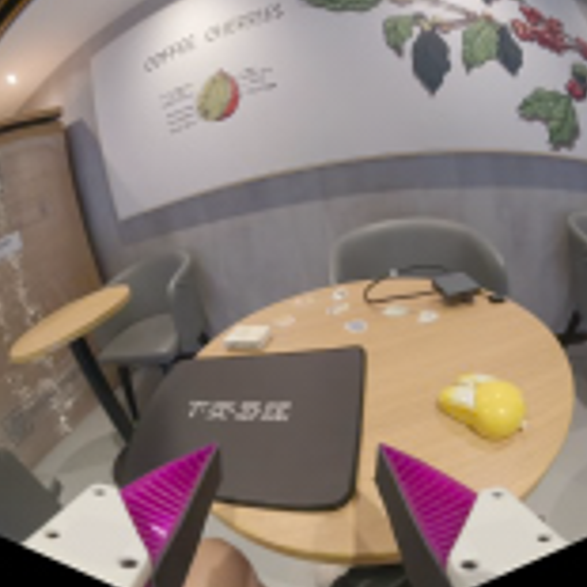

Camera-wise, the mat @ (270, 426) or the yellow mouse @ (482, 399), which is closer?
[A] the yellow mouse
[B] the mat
A

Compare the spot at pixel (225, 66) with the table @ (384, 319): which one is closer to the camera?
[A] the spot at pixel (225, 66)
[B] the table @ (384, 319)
B

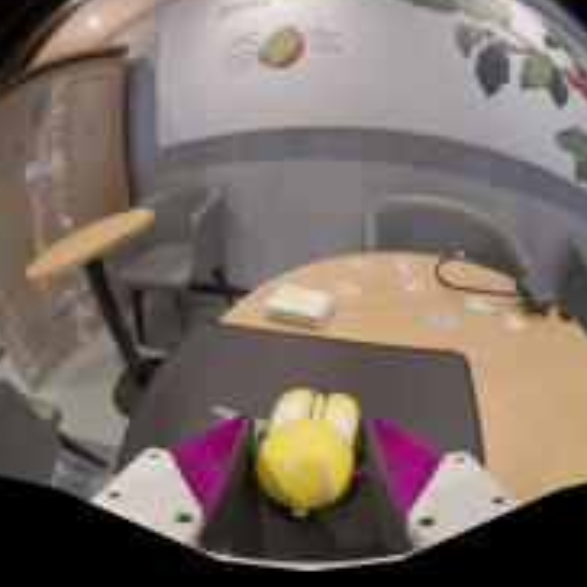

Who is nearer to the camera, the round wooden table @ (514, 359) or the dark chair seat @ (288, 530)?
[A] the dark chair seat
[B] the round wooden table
A

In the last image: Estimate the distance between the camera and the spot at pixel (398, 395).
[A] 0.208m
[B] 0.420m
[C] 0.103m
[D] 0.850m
A

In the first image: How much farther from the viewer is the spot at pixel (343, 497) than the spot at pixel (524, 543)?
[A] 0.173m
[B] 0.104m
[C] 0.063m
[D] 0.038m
A

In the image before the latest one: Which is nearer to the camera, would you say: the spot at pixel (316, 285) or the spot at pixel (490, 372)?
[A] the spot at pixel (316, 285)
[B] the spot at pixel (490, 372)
B

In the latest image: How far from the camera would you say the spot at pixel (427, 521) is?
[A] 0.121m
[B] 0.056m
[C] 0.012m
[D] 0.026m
B

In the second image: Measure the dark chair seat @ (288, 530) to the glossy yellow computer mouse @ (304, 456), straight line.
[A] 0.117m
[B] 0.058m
B

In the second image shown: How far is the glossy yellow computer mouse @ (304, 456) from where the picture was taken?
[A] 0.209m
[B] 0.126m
B

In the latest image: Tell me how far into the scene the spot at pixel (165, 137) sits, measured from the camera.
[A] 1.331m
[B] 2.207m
A

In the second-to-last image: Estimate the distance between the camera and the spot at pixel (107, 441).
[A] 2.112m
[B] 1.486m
B

